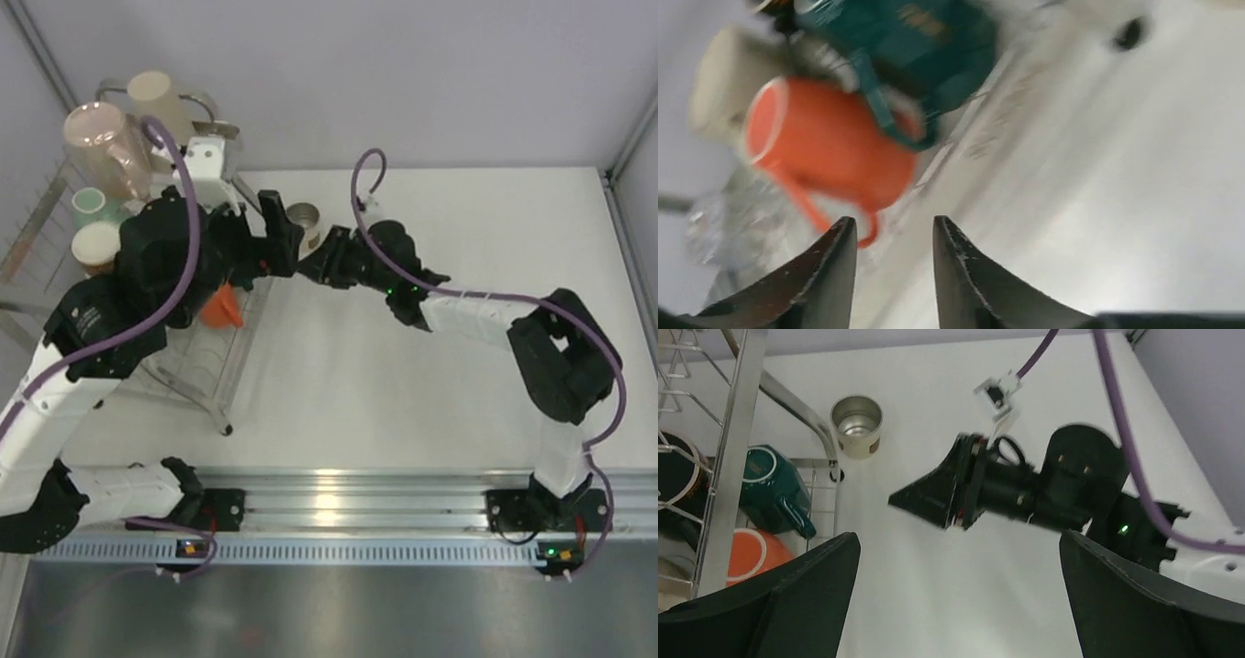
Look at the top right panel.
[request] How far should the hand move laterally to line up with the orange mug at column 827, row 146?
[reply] 4.5 centimetres left.
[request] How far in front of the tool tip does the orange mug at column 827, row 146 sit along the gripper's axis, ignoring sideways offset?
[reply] 11.0 centimetres.
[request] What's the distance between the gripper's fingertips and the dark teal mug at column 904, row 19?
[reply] 14.0 centimetres.
